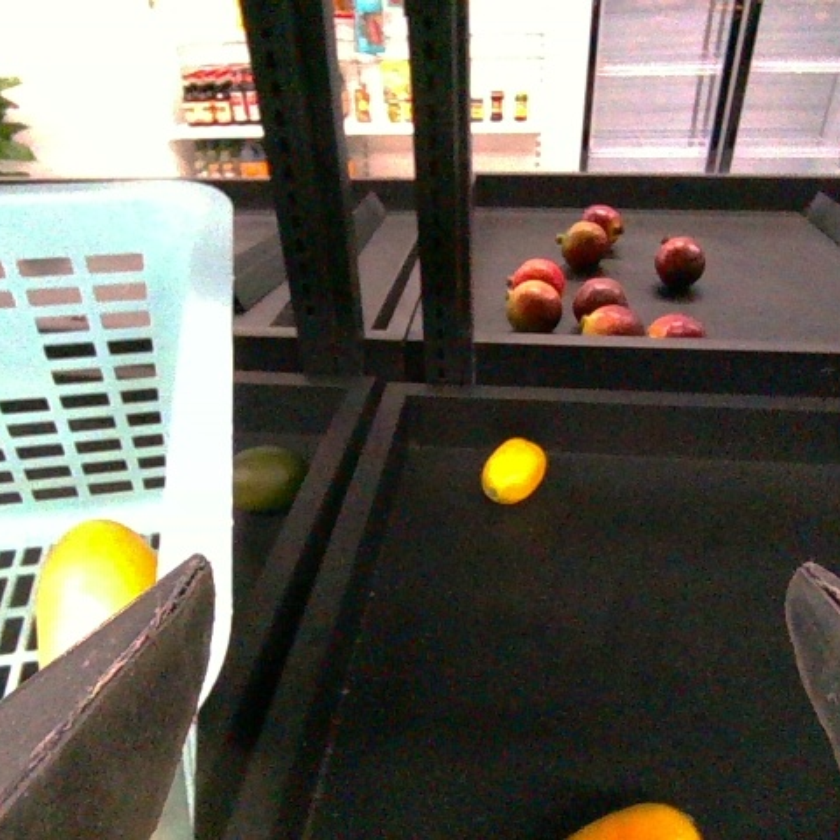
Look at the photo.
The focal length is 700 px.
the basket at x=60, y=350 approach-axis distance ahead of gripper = 25.7 cm.
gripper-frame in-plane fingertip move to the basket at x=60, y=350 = Left: 20.9 cm, down: 7.6 cm.
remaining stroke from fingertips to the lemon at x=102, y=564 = 15.5 cm.
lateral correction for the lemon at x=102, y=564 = Left.
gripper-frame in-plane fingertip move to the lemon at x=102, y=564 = Left: 15.7 cm, down: 13.3 cm.
